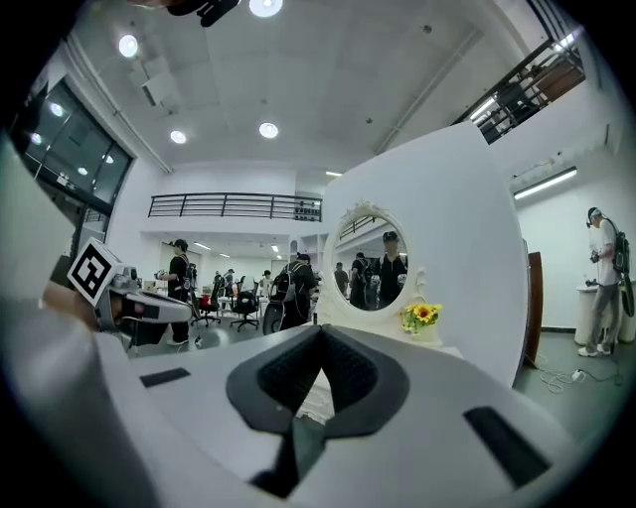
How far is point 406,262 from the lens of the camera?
0.756 m

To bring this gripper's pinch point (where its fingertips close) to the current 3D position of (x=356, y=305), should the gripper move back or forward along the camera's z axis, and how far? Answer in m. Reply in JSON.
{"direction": "forward", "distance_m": 0.773}

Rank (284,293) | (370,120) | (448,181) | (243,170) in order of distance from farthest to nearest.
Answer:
(243,170)
(370,120)
(284,293)
(448,181)

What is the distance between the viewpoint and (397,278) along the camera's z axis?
78.6 cm

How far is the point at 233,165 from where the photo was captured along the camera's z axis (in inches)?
164.62

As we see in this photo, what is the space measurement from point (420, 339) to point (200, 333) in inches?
137.29

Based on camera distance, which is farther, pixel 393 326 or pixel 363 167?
pixel 363 167

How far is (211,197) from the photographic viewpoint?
12.686 ft

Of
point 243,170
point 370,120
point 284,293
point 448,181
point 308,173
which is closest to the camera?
point 448,181

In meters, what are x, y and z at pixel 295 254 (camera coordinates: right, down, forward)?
(-0.505, 0.040, 2.791)

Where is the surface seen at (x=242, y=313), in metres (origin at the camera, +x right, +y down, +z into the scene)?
(-1.772, 1.354, 2.993)

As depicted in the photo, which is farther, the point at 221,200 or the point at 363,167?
the point at 221,200

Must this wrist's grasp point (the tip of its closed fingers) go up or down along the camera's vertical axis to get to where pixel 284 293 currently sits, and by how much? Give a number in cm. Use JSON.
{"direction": "down", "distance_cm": 43.9}

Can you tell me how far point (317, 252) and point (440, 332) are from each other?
83.54 inches

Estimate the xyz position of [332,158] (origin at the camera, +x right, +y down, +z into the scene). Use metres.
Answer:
(0.335, -3.235, 4.668)

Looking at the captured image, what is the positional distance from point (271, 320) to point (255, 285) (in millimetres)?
2107

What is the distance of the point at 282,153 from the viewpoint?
4.220 m

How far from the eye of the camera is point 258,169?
4.457 meters

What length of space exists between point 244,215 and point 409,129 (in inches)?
227.25

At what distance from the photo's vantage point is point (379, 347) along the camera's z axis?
0.218 ft

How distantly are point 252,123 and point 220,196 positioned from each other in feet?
7.843

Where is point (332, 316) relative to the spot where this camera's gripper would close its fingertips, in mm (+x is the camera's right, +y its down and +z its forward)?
(67, 341, 779)

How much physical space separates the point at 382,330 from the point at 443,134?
1.326 meters

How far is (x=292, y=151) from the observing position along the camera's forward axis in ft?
13.839

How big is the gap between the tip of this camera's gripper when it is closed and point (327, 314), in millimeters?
855

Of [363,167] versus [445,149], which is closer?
[445,149]

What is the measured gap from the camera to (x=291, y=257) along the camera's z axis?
2823mm
